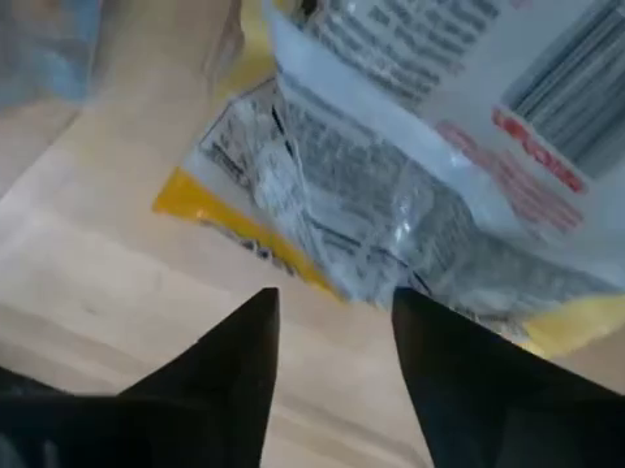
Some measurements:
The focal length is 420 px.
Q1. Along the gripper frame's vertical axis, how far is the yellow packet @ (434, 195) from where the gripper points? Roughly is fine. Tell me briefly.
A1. It's 2 cm up in the gripper's frame.

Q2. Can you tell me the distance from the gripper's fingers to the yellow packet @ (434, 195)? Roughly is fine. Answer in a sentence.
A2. The straight-line distance between the gripper tips and the yellow packet @ (434, 195) is 4 cm.

